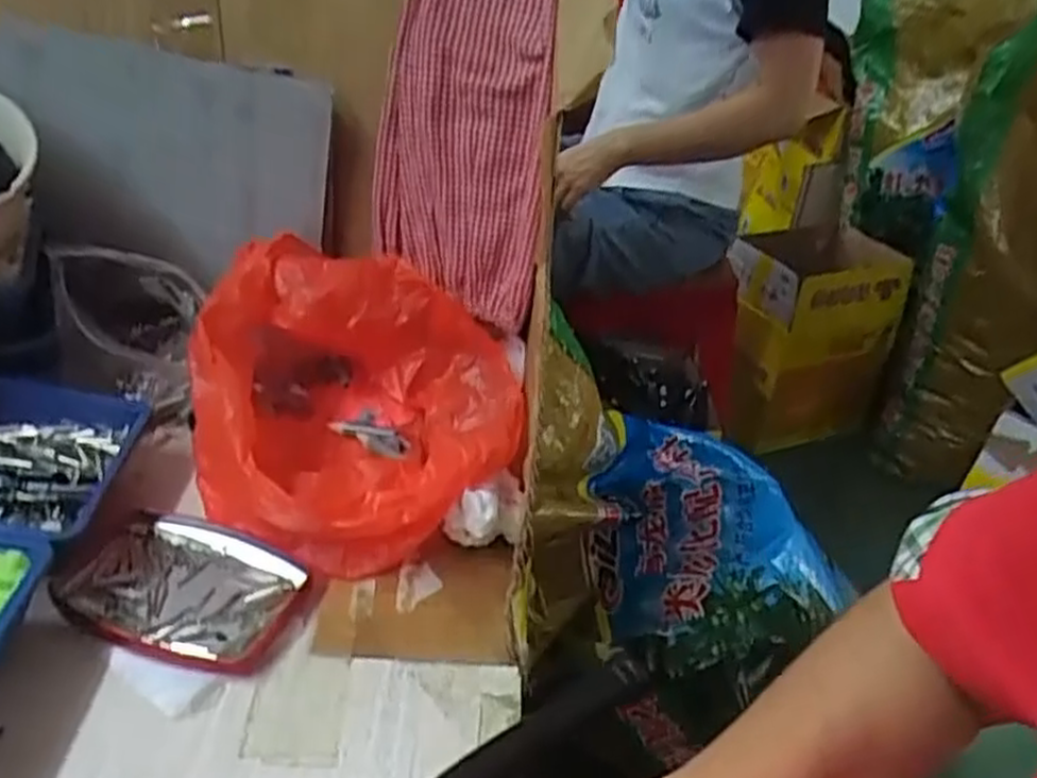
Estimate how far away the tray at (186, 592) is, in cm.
44.1
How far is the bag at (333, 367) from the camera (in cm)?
50.9
